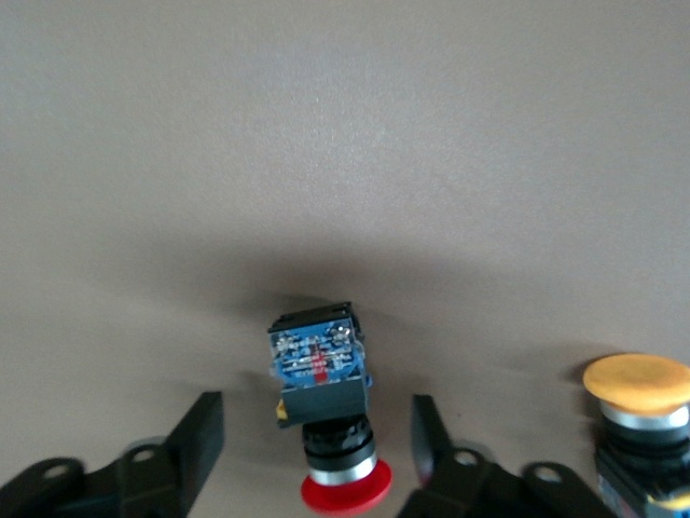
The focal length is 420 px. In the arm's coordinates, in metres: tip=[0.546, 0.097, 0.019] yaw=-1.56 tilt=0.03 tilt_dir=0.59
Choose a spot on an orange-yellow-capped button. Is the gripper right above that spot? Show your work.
Orange-yellow-capped button: pixel (638, 383)
Where the gripper would land: (320, 412)
Error right in the image ≈ 0.126 m
Error up in the image ≈ 0.009 m
Image right, in the arm's axes = (cos(yaw), sin(yaw)) = (cos(-1.56), sin(-1.56)) = (0.011, -1.000)
Image up, in the arm's axes = (-sin(yaw), cos(yaw)) = (1.000, 0.011)
Move = error right × image right + error up × image up = 0.126 × (0.011, -1.000) + 0.009 × (1.000, 0.011) = (0.010, -0.126) m
New position = tip + move = (0.546, 0.097) + (0.010, -0.126) = (0.556, -0.029) m
Distance to move = √(0.010² + (-0.126)²) = 0.126 m
Lined up (within 0.02 m)? 0.126 ≥ 0.02, so no
